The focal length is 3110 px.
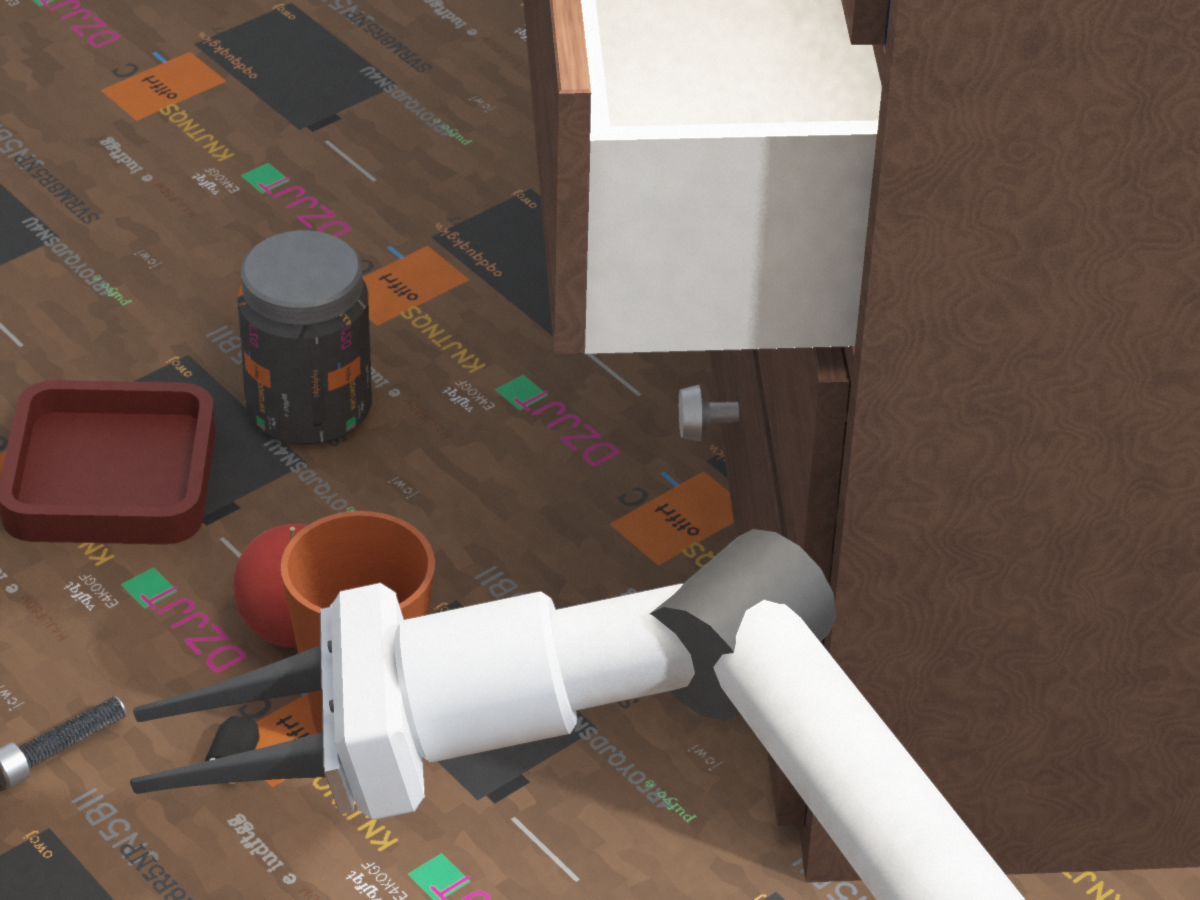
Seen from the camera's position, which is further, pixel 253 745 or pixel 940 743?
pixel 253 745

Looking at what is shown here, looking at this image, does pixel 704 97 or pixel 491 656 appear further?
pixel 704 97

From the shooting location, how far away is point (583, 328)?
1.21 m

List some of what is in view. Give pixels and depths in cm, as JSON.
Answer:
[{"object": "bolt", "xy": [56, 741], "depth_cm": 144.6}]

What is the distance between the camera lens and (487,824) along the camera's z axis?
4.696 feet

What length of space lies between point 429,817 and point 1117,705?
32.1 centimetres

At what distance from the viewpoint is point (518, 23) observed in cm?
190.2

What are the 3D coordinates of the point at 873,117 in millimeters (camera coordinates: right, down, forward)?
(117, -142, 1329)

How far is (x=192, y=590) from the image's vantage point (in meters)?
1.54

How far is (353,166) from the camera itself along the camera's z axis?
179.3 cm

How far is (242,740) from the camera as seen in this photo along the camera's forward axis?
145.0 centimetres

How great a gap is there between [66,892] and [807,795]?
1.418 feet

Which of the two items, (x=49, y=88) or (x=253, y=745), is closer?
(x=253, y=745)

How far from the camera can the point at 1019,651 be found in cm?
131.6

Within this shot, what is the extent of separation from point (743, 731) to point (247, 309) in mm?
335

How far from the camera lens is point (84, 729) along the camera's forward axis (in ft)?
4.77

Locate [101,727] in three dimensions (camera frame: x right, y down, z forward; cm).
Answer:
(-23.4, 13.0, 145.9)

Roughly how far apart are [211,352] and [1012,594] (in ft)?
1.80
